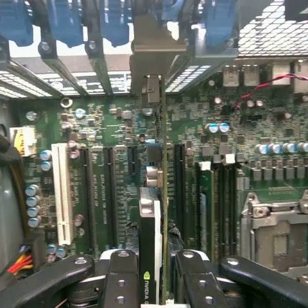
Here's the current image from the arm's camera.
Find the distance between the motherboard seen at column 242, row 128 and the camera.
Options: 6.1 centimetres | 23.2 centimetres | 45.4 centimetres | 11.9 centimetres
23.2 centimetres
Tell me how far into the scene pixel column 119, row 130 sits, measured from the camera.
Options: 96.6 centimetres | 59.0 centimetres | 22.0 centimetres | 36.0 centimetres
22.0 centimetres
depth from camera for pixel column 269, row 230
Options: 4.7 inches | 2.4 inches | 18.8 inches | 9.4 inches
9.4 inches
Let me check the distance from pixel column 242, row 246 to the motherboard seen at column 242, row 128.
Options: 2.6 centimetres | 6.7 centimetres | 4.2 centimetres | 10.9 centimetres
10.9 centimetres
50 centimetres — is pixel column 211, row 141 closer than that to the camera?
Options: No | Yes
Yes
